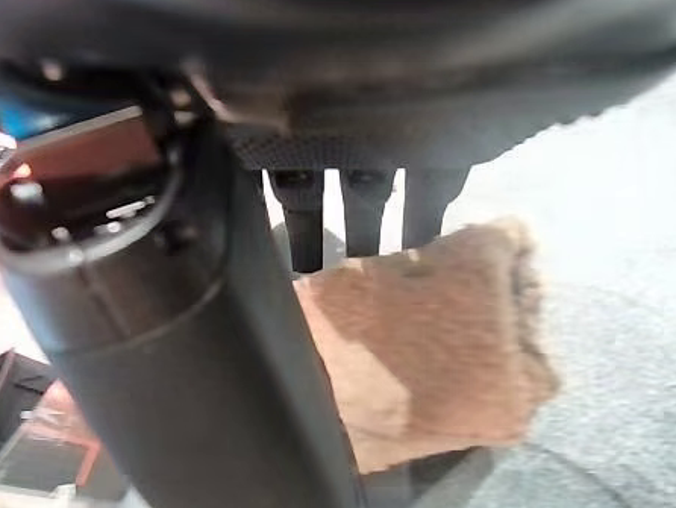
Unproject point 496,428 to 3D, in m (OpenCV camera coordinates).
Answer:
(0.052, 0.058, 0.149)

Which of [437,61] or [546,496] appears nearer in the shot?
[437,61]

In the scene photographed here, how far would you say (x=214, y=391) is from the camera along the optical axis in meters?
0.059

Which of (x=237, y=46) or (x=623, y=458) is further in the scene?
(x=623, y=458)

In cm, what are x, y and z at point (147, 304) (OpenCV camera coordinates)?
(-2.1, 0.6, 5.0)

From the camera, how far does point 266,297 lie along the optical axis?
2.54 inches

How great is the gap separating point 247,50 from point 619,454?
496 mm

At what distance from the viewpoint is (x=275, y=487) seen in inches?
2.90

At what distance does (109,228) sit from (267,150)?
29 mm

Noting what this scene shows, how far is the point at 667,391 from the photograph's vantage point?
41.7cm

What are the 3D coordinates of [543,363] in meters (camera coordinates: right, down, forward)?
(0.070, 0.037, 0.157)

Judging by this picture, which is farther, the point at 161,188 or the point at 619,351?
the point at 619,351

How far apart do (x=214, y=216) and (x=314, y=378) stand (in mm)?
39

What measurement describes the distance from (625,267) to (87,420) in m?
0.554

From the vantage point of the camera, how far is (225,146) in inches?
2.47

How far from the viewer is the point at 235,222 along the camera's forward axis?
6.0cm

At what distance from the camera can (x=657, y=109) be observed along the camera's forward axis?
0.573 metres

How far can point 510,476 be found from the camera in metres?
0.453

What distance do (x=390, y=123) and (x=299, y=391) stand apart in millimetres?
43

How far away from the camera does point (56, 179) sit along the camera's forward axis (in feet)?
0.169

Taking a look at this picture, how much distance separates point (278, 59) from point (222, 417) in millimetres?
46
